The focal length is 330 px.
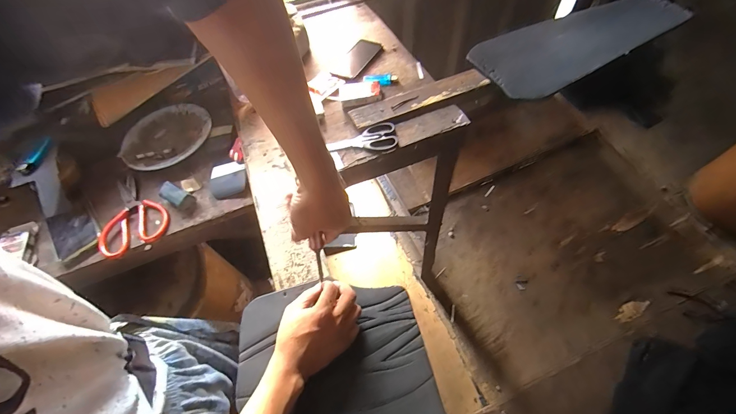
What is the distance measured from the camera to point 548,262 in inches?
51.32

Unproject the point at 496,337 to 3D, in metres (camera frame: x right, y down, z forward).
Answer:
(0.464, 0.472, 1.178)

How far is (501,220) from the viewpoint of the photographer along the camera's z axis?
142.3cm

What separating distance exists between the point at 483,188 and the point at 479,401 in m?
0.86

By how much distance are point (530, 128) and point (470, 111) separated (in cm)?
28.9

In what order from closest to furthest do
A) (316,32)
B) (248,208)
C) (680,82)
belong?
(248,208), (316,32), (680,82)

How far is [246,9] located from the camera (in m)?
0.21

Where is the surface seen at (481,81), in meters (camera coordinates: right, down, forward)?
(0.252, -0.278, 0.720)

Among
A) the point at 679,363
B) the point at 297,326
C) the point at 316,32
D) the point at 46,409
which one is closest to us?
the point at 46,409

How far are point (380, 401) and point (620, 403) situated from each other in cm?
105.7

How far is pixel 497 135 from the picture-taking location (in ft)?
5.10

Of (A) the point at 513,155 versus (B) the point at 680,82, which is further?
(B) the point at 680,82

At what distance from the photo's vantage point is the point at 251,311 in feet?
1.57

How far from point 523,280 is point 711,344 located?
1.823 feet

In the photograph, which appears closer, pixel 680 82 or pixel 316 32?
pixel 316 32

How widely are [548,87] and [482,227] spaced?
0.82 meters

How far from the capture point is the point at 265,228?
560 mm

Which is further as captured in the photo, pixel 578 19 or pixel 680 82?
pixel 680 82

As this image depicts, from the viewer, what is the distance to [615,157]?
4.847ft

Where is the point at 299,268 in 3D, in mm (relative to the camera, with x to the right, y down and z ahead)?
(-110, 99, 522)

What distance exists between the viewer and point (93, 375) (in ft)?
0.78

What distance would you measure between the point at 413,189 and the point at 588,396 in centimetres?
96.5

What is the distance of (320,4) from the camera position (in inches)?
38.72
